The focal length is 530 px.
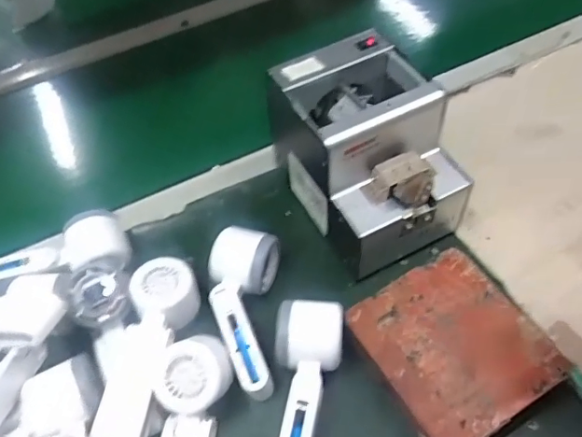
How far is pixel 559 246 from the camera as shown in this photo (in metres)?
0.542

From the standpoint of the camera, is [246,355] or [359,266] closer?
[246,355]

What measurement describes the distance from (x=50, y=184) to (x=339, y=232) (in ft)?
2.301

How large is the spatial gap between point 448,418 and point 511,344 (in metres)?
0.085

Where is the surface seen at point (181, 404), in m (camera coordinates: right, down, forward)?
(-0.087, 0.148, 0.420)

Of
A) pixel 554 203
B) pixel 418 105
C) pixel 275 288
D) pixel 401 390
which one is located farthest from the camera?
pixel 554 203

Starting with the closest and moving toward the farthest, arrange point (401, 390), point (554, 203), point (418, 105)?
point (401, 390) → point (418, 105) → point (554, 203)

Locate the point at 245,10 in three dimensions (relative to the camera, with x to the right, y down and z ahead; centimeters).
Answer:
(-7.3, -33.7, 86.0)

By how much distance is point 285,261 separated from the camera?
1.733ft

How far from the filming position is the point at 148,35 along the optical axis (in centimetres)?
80.4

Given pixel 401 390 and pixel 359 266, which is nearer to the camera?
pixel 401 390

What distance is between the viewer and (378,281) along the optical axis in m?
0.527

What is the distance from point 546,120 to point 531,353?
332 mm

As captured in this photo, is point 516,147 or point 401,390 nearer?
point 401,390

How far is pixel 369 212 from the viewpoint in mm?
474

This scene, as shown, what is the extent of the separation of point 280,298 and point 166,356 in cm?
12.9

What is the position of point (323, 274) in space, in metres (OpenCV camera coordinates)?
(0.032, 0.055, 0.524)

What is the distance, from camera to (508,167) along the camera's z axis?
0.597m

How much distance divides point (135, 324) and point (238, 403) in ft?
0.384

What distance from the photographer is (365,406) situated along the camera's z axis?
1.480 feet

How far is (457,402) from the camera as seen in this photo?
1.348 feet

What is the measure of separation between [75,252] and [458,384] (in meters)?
0.368

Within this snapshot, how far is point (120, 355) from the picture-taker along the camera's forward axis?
46.8 cm
